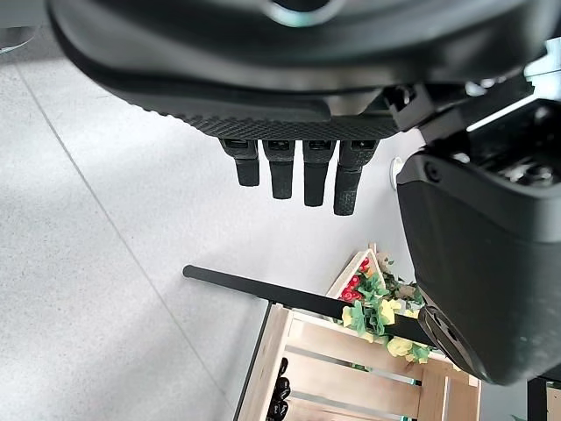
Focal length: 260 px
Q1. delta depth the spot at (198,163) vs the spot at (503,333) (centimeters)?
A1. Around 60.1 cm.

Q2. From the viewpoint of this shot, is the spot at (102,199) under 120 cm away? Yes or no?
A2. Yes.

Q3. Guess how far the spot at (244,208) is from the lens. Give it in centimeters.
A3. Around 79.5 cm.

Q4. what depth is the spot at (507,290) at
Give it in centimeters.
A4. Around 6.3 cm.

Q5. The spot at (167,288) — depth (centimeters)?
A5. Around 62.1 cm.

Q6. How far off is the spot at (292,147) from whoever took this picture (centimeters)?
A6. Around 13.0 cm.

